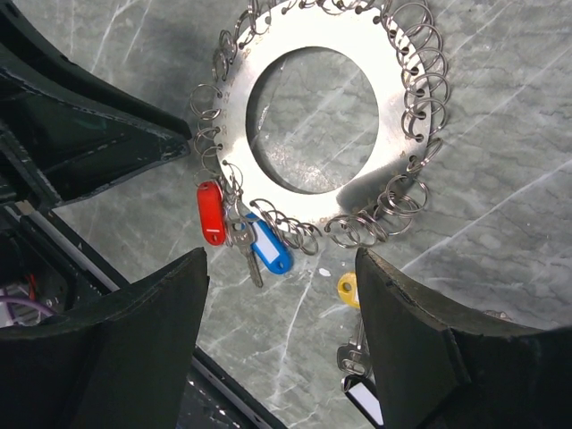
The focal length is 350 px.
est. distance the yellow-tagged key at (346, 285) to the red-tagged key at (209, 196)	11.5 centimetres
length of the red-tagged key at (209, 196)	4.8 centimetres
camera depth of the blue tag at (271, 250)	24.2 centimetres
